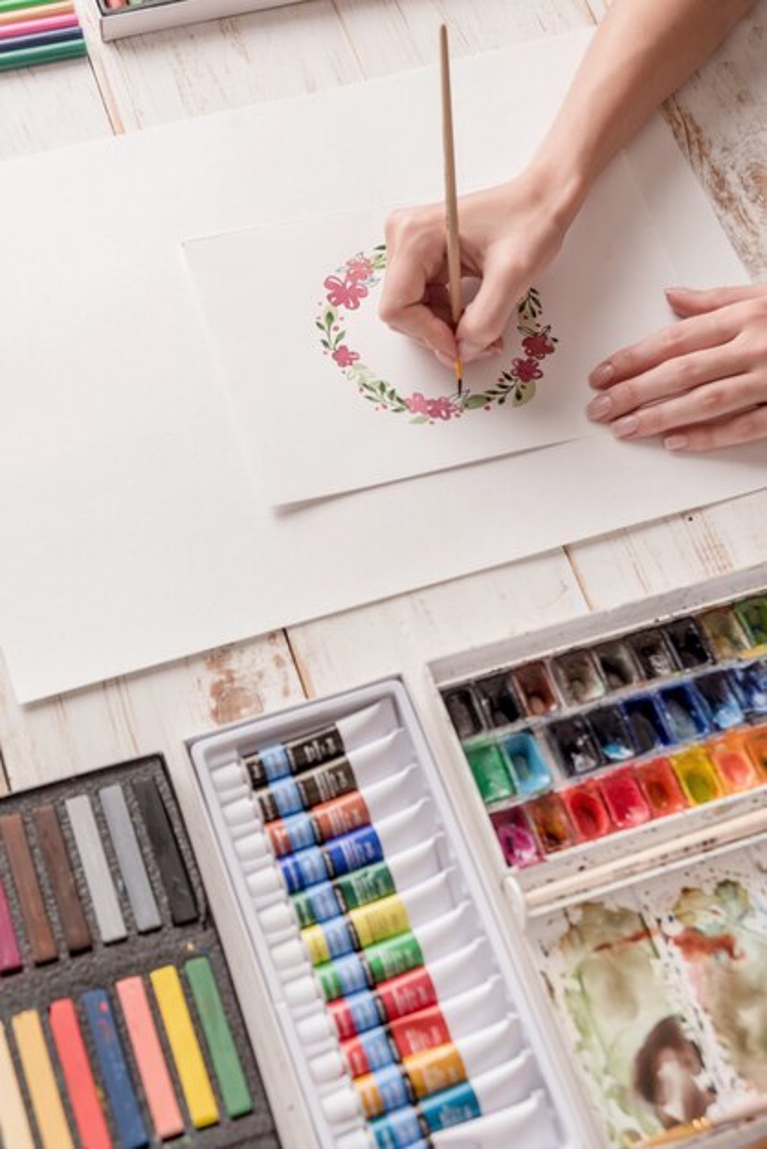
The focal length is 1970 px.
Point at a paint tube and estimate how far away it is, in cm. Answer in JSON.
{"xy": [433, 1105], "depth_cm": 88.0}
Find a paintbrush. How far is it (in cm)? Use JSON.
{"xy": [450, 193], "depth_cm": 90.5}
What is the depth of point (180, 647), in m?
0.95
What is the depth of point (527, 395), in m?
1.01
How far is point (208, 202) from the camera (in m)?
1.04
